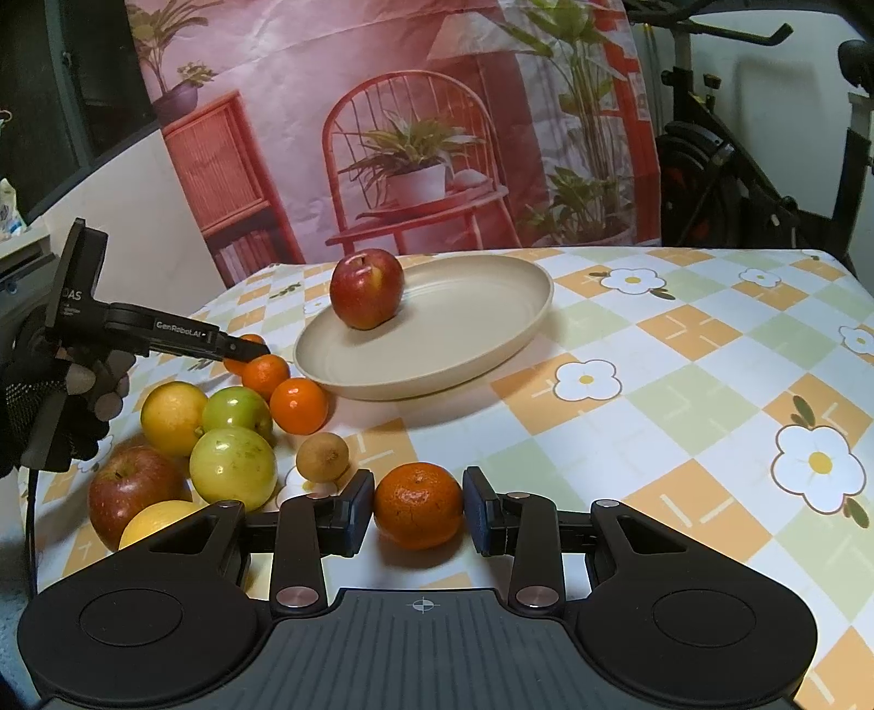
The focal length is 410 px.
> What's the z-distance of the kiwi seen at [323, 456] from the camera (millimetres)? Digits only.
198
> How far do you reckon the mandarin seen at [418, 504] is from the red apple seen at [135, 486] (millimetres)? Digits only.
151
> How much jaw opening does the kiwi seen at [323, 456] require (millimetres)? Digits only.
28
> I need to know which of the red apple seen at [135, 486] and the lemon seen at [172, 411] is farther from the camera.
lemon
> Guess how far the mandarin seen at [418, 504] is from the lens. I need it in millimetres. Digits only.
128
